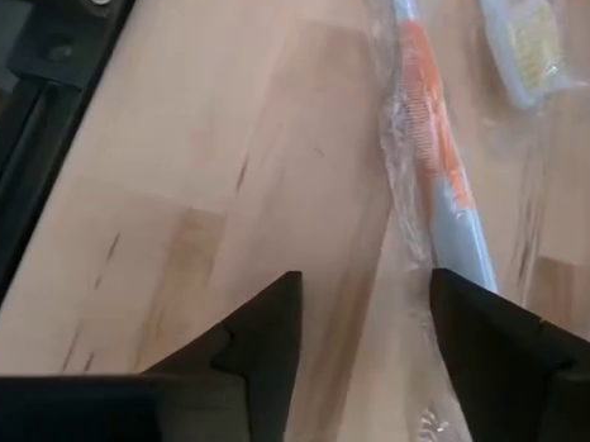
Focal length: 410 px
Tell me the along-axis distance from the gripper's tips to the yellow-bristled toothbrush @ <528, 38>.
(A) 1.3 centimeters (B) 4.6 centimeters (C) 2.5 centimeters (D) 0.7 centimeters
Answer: B
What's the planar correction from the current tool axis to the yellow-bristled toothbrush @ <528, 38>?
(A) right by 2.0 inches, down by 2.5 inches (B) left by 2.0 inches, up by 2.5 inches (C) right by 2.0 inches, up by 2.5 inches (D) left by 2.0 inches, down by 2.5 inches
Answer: C
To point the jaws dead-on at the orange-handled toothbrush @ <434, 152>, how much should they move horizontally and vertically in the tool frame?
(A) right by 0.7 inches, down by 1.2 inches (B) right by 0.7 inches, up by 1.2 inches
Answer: B
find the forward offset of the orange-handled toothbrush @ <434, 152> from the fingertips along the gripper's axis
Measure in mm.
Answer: 19 millimeters
